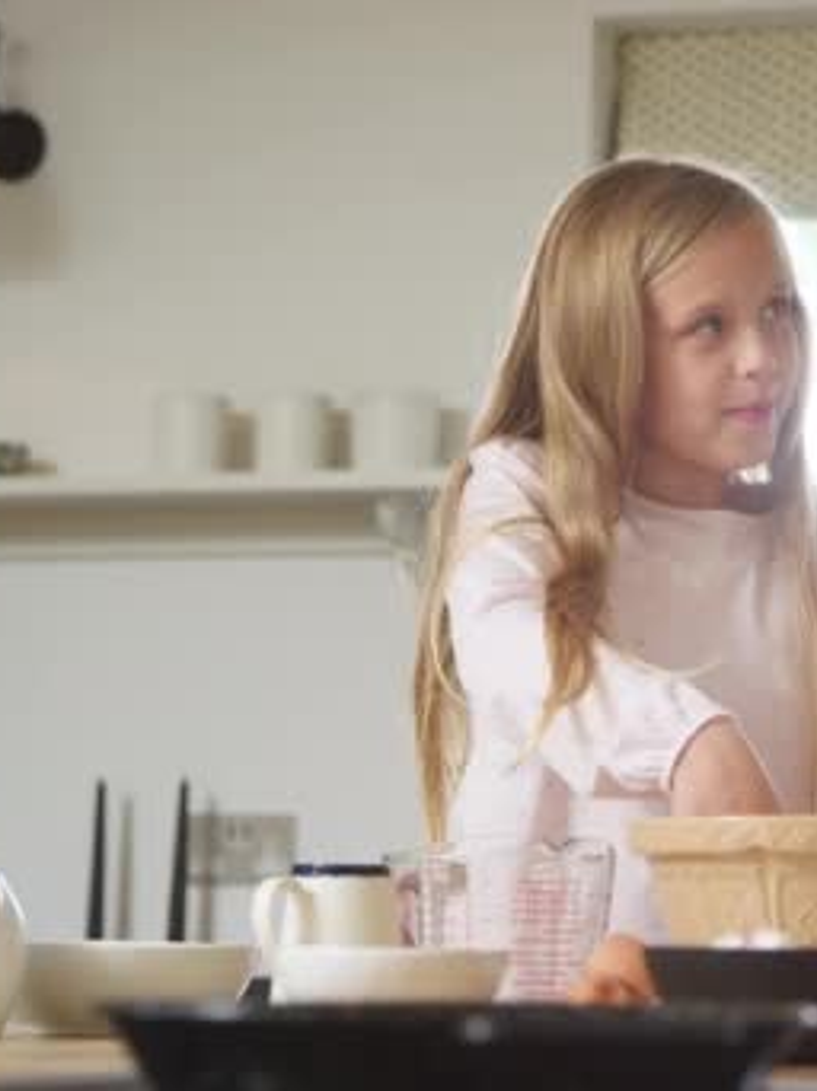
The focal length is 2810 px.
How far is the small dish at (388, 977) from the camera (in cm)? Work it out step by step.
Edge pixels: (270, 974), (504, 974)
Real size ~ 11.4 cm
Apparent size = 504 - 270 = 234 px
Depth = focal length * real size / apparent size = 2810 * 11.4 / 234 = 136.9 cm
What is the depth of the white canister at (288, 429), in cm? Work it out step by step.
Edge pixels: (292, 393), (292, 475)
Real size ~ 11.4 cm
Apparent size = 475 - 393 = 82 px
Depth = focal length * real size / apparent size = 2810 * 11.4 / 82 = 390.7 cm
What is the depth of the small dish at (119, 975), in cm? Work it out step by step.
Edge pixels: (21, 986), (245, 986)
Real size ~ 12.5 cm
Apparent size = 245 - 21 = 224 px
Depth = focal length * real size / apparent size = 2810 * 12.5 / 224 = 156.8 cm
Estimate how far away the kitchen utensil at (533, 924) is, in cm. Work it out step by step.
Edge pixels: (403, 920), (608, 919)
Real size ~ 10.7 cm
Apparent size = sqrt((608 - 403)**2 + (920 - 919)**2) = 205 px
Depth = focal length * real size / apparent size = 2810 * 10.7 / 205 = 146.7 cm
